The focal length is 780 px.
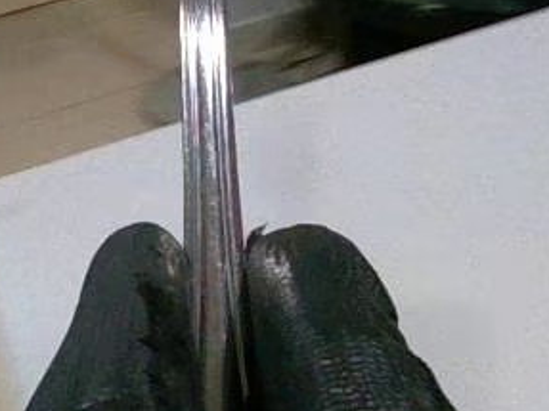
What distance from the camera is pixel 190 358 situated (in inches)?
2.65

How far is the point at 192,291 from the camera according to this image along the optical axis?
83mm

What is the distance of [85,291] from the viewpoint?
0.267 feet

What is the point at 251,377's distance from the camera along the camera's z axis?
0.08 m

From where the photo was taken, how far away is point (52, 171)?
348mm

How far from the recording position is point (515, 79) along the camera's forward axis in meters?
0.42

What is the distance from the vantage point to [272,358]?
72mm
